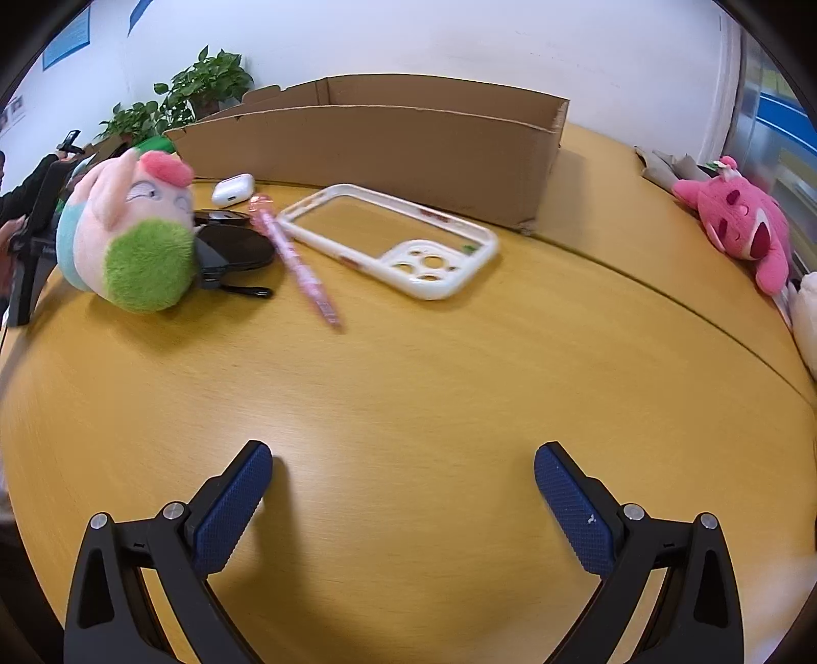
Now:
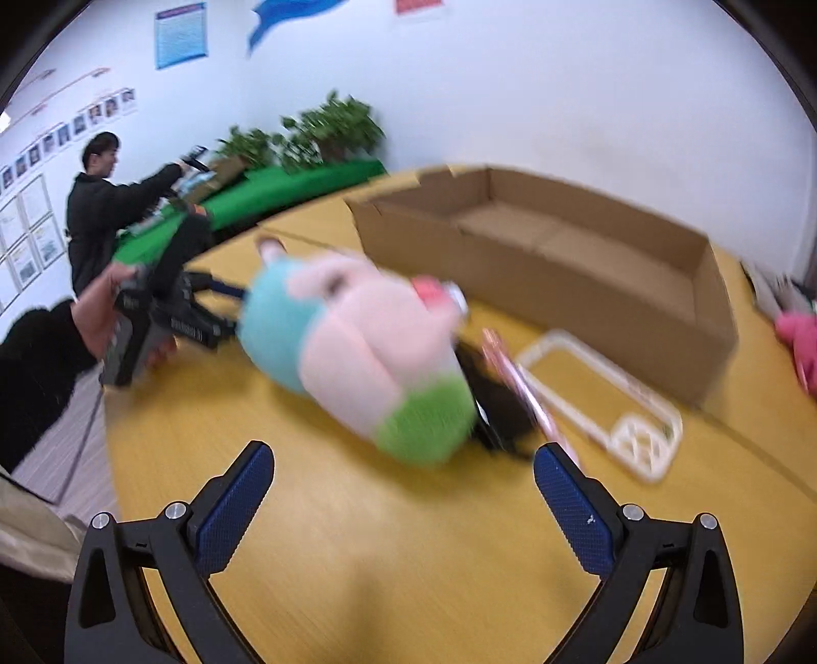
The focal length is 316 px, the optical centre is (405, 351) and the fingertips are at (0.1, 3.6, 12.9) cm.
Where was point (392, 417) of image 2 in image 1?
[104, 264]
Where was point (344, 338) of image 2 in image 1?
[85, 217]
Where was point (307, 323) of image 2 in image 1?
[73, 219]
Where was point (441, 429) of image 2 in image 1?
[146, 267]
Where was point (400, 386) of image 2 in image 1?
[110, 237]
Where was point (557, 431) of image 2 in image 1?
[305, 264]
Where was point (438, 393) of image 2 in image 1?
[134, 231]
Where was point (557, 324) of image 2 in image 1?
[347, 180]
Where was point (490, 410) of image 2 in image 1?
[227, 255]
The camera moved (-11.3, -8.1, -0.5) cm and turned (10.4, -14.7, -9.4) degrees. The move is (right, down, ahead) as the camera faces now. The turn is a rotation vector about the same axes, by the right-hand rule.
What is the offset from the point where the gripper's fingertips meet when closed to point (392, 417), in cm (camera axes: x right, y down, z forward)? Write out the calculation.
Match in image 1: (104, 264)
Lens distortion: too large to triangulate
Depth by eye ≈ 15.4 cm
Right of the camera = (x - centre x) · depth / focal length = (392 - 405) · 15.4 / 316 = -0.6 cm
Down from the camera = (y - centre y) · depth / focal length = (417 - 351) · 15.4 / 316 = 3.2 cm
Offset = (right, down, depth) - fingertips = (-0.6, 3.2, 15.4) - (0.1, 3.6, 12.9) = (-0.7, -0.4, 2.5) cm
Would the fingertips close on that exact spot? no
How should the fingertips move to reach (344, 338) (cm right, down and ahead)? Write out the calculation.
Match in image 1: (85, 217)
Lens distortion: too large to triangulate
Depth by eye ≈ 15.8 cm
Right of the camera = (x - centre x) · depth / focal length = (344 - 405) · 15.8 / 316 = -3.1 cm
Down from the camera = (y - centre y) · depth / focal length = (338 - 351) · 15.8 / 316 = -0.7 cm
Offset = (right, down, depth) - fingertips = (-3.1, -0.7, 15.8) - (0.1, 3.6, 12.9) = (-3.2, -4.3, 2.9) cm
Would the fingertips close on that exact spot? no
